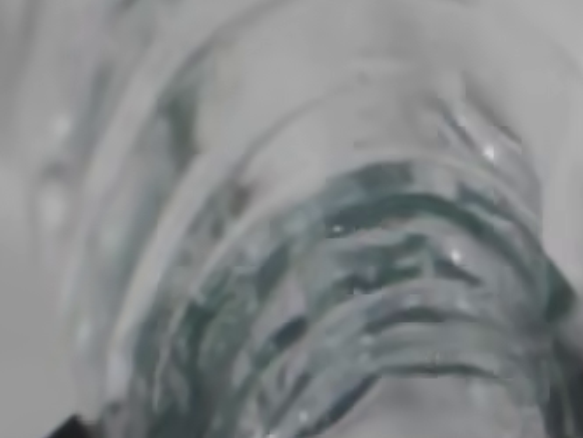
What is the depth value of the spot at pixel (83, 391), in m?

0.236 m

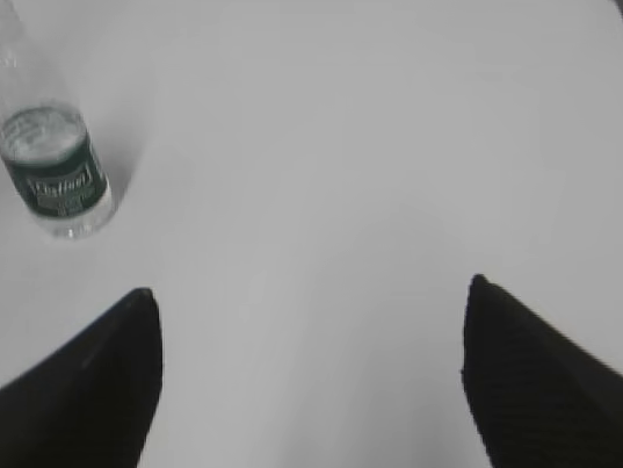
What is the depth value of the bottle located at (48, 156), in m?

0.381 m

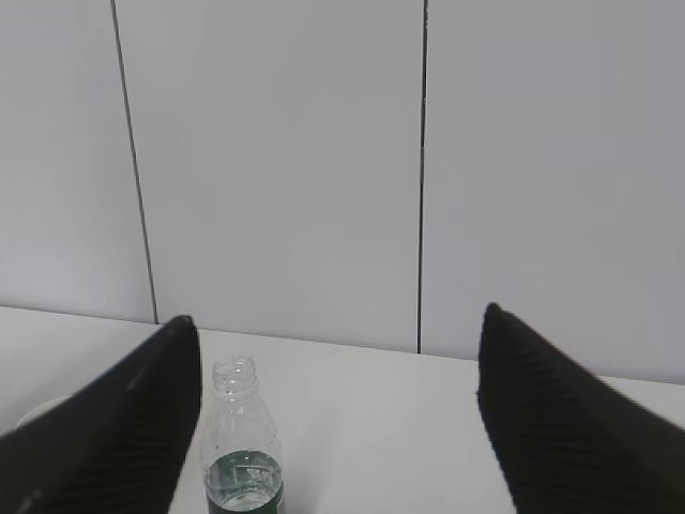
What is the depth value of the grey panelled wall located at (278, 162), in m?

0.686 m

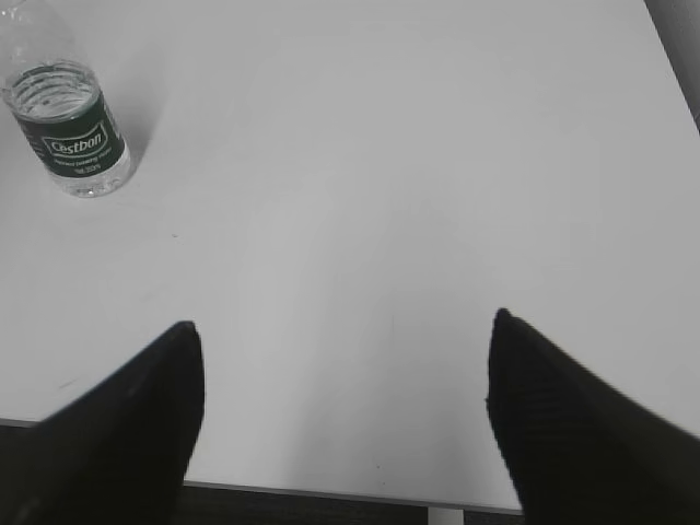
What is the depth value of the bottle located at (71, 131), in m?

0.360 m

